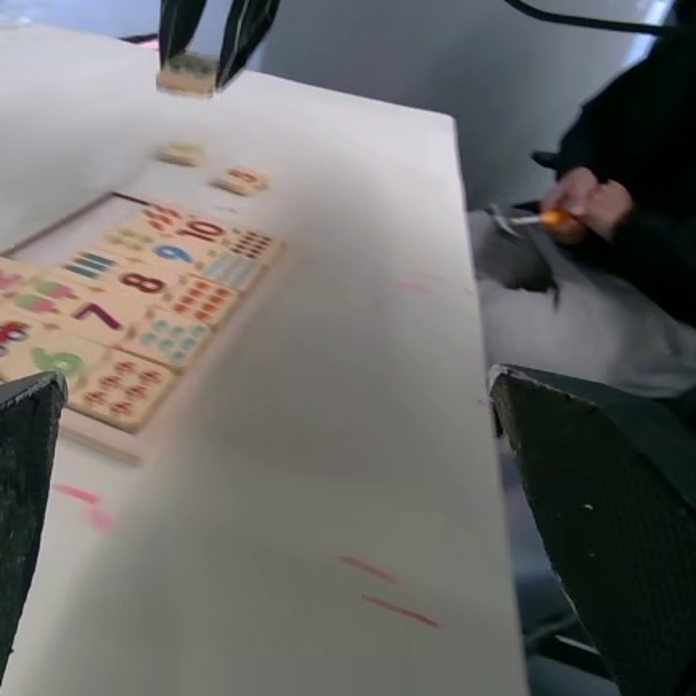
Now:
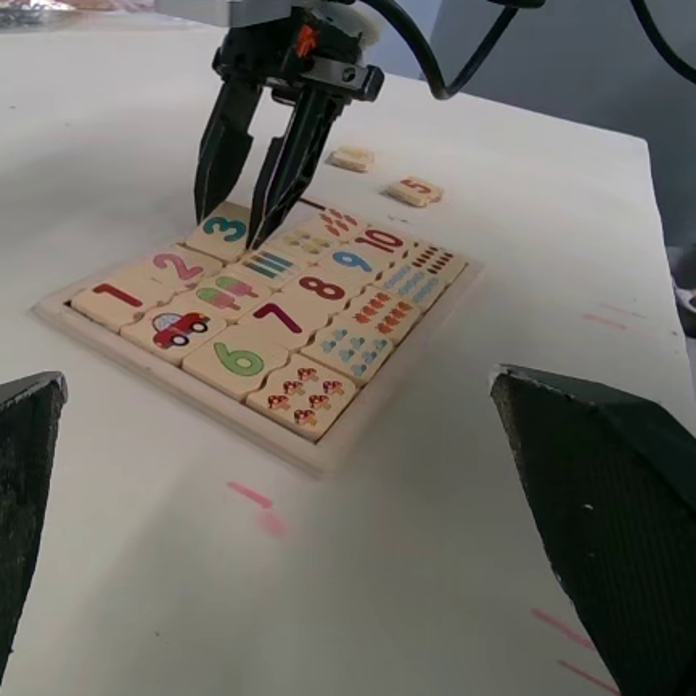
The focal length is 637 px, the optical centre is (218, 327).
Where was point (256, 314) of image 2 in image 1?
[76, 315]
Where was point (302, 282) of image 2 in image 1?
[124, 279]
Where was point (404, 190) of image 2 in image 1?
[230, 180]
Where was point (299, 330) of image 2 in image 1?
[119, 326]
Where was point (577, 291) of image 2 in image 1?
[386, 262]
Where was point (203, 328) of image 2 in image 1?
[20, 335]
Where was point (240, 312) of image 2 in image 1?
[59, 315]
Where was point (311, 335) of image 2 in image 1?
[130, 329]
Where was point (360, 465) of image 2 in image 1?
[177, 448]
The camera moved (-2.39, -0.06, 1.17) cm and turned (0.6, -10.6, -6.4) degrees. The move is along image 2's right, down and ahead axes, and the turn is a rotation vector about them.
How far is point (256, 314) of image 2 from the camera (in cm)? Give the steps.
In image 1: (76, 315)
Lens distortion: small
With the camera's turn undone = (76, 315) rotated by (-0.6, 10.6, 6.4) degrees = (198, 313)
Disparity in x = 198 - 256 = -58 px
Pixels from centre = 198 - 218 = -20 px
Depth = (focal length * move right - pixels from centre * move ahead) / disparity = (637 * (-2.39) - (-20) * 1.17) / (-58) = (-1522.43 - (-23.4)) / (-58) = -1499.03 / (-58) = 25.8 cm
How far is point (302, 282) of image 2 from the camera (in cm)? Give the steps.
In image 1: (124, 279)
Lens distortion: small
With the camera's turn undone = (124, 279) rotated by (-0.6, 10.6, 6.4) degrees = (248, 283)
Disparity in x = 248 - 302 = -54 px
Pixels from centre = 248 - 218 = 30 px
Depth = (focal length * move right - pixels from centre * move ahead) / disparity = (637 * (-2.39) - 30 * 1.17) / (-54) = (-1522.43 - 35.1) / (-54) = -1557.53 / (-54) = 28.8 cm
